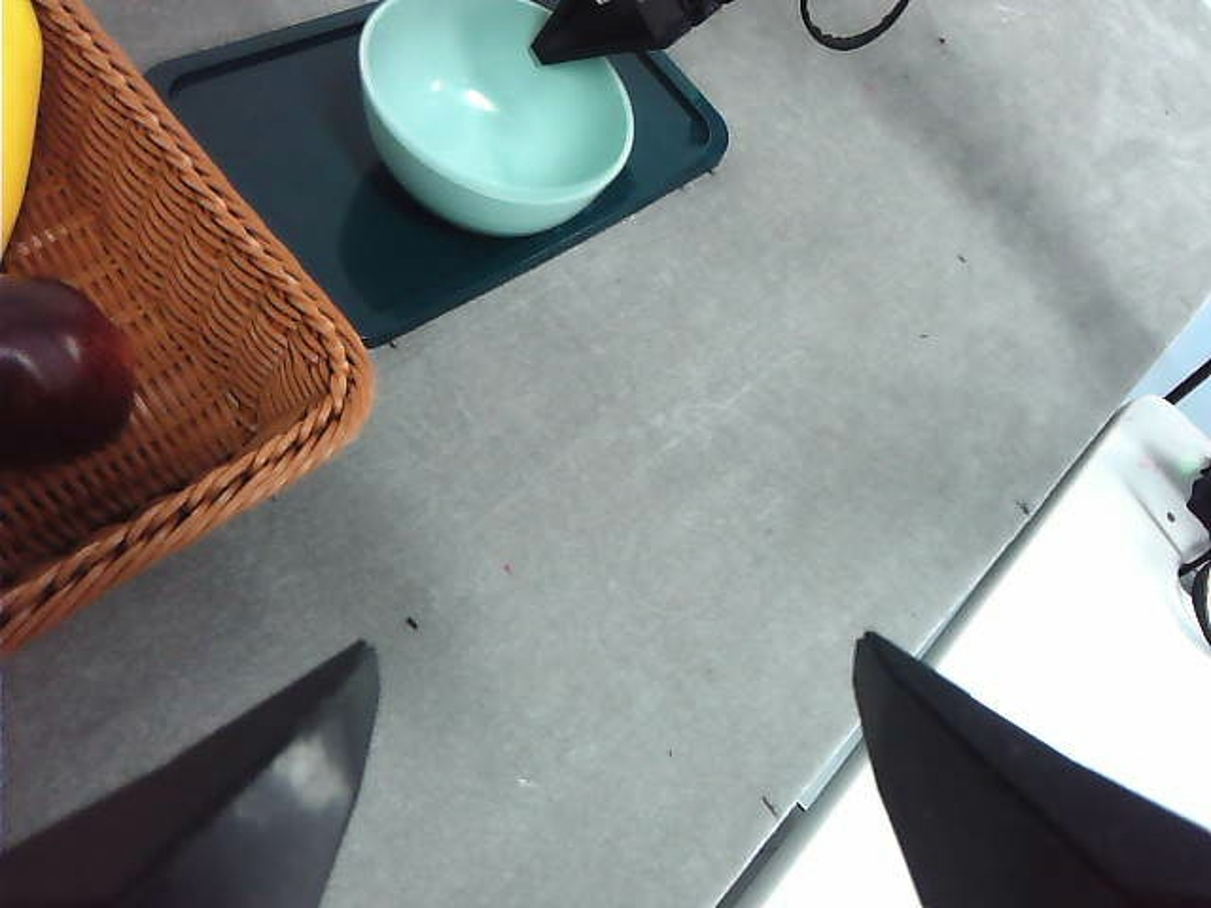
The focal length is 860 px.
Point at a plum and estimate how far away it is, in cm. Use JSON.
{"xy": [57, 369], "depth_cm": 25.8}
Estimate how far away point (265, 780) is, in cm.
9.0
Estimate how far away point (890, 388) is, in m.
0.46
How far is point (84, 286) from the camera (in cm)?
32.9
